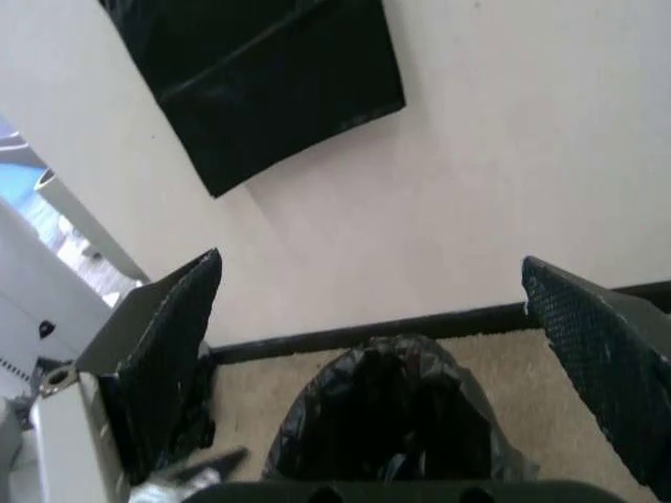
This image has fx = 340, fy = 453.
**Question:** Looking at this photo, would you say the spot at pixel (374, 73) is nearer to the camera than the spot at pixel (646, 361)? Yes or no?
**Answer:** No.

**Question:** Does the spot at pixel (321, 68) or the spot at pixel (539, 385) sit farther from the camera?
**Answer:** spot at pixel (539, 385)

**Question:** Depth of the spot at pixel (543, 401) minus depth of the spot at pixel (186, 82)? (in centimeters)
**Answer:** 11.6

**Question:** I'd like the distance from the camera to the spot at pixel (654, 464). (in centimeters)
**Answer:** 7.2

